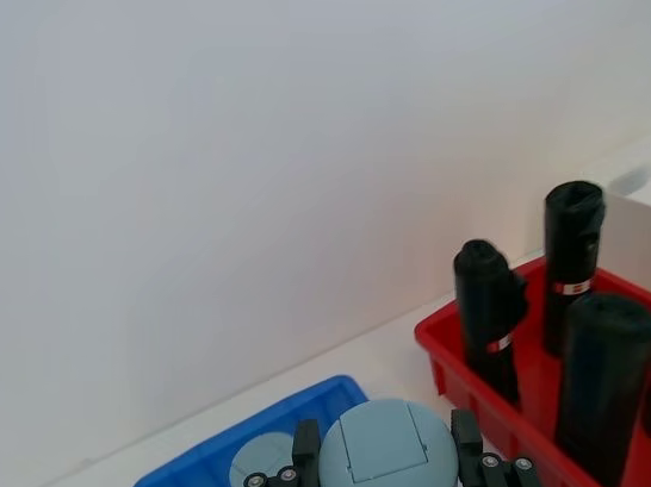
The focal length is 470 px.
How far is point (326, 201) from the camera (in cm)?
42.5
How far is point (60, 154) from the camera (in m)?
0.315
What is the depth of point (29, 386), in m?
0.374
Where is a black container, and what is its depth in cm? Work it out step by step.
Location: (488, 291)
Opposite edges: (461, 324), (522, 318)
Apparent size = sqrt((522 - 461)**2 + (324 - 318)**2) = 61 px
True size ~ 4.3 cm
Depth = focal length * true size / apparent size = 470 * 4.3 / 61 = 33.1 cm
